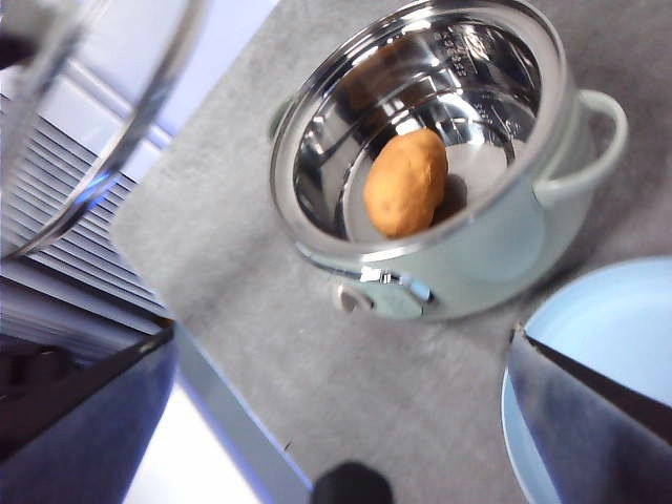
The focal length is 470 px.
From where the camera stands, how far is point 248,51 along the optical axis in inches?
31.95

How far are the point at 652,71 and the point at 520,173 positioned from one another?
238 mm

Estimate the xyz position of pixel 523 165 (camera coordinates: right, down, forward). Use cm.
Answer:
(10.6, -5.1, 28.2)

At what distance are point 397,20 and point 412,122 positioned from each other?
0.308ft

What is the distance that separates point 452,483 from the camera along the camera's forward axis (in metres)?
0.35

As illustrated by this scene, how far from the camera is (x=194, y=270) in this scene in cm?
62.1

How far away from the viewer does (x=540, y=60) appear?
315 millimetres

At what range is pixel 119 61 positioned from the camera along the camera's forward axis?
1291mm

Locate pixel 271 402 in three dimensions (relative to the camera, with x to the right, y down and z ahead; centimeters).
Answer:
(-7.2, 15.0, 46.6)

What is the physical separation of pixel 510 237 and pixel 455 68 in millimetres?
183

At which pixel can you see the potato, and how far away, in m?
(406, 182), 0.371 m

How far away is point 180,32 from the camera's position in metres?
0.25

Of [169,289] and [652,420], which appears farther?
[169,289]

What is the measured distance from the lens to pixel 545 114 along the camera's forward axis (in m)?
0.29

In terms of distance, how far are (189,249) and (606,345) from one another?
0.51 m

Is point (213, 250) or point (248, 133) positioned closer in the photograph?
point (213, 250)

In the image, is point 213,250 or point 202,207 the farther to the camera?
point 202,207

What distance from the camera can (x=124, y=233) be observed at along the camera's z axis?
75.1cm
